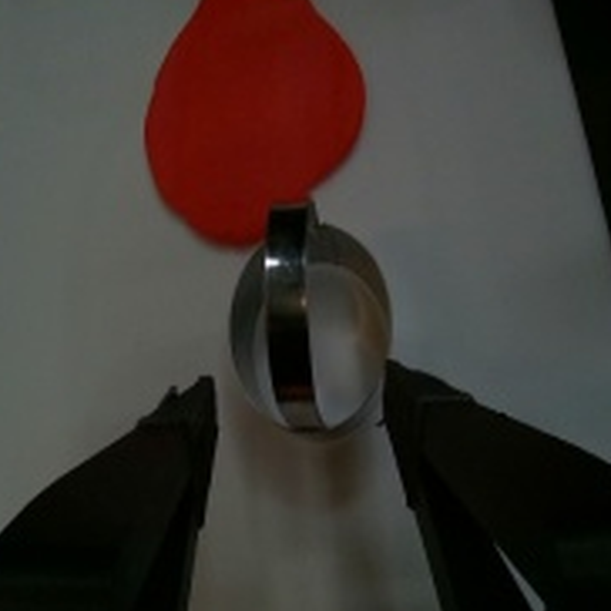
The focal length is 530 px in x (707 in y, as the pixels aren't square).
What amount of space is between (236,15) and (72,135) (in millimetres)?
95

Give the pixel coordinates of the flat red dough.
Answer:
(253, 112)

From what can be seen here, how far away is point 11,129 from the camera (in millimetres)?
267

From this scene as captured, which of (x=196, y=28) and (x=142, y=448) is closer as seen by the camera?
(x=142, y=448)

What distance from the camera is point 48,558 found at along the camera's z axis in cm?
6.9

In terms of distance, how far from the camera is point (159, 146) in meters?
0.239

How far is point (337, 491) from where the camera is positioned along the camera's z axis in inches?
8.06

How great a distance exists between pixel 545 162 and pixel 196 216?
0.479 feet

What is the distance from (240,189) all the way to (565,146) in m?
0.134

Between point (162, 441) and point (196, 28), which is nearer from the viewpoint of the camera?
point (162, 441)

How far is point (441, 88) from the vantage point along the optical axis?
0.233m

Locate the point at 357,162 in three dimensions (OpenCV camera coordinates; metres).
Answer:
(0.022, -0.046, 0.232)

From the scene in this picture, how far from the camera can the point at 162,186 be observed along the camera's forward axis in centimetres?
23.6

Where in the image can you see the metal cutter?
(310, 323)

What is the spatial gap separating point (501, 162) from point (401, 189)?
4.1cm

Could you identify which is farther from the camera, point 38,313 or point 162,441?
point 38,313

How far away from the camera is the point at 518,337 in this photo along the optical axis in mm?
207

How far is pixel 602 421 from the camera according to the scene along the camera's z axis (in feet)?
0.643

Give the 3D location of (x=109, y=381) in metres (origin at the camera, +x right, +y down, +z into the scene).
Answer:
(-0.088, 0.025, 0.230)
